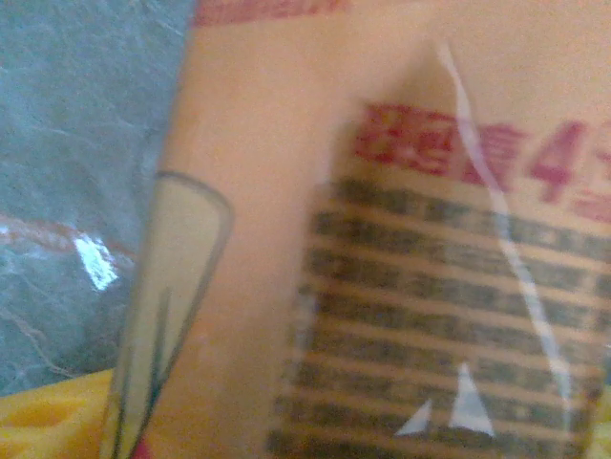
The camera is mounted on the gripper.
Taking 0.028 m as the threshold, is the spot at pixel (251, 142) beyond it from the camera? yes
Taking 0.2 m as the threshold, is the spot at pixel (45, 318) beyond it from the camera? no
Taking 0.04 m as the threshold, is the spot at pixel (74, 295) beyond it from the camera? yes
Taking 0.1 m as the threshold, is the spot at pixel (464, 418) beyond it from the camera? no
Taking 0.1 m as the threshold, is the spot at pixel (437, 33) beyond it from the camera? no
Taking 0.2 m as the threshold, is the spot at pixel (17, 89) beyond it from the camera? no
